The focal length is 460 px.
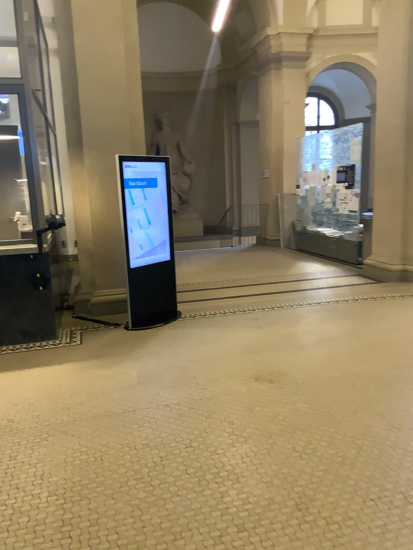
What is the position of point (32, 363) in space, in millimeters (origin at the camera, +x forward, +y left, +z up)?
(3965, 1510, -821)

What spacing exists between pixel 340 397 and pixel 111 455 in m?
1.57

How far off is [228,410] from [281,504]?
95 centimetres

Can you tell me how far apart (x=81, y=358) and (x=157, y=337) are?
2.64 feet

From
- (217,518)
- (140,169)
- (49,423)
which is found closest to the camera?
(217,518)

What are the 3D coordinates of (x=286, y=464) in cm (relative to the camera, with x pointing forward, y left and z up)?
(244, -43, -105)

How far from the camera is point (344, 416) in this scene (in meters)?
2.89

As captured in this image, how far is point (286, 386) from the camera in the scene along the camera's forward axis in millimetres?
3355

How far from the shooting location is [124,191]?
4.60 metres

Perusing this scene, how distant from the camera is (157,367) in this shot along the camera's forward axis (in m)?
3.81

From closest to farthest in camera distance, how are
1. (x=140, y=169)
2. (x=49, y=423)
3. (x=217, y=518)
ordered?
1. (x=217, y=518)
2. (x=49, y=423)
3. (x=140, y=169)

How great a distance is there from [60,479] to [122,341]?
210 cm

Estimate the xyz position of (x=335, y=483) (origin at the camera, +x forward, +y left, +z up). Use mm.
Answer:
(2266, -647, -1069)

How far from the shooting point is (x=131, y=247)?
4758mm

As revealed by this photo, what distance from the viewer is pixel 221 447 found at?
2.62m

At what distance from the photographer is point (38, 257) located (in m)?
4.50

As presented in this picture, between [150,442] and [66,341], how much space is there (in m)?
2.09

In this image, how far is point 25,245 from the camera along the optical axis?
14.4 ft

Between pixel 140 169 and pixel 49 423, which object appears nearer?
pixel 49 423

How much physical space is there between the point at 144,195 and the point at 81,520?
3416 millimetres

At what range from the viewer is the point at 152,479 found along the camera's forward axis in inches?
92.9
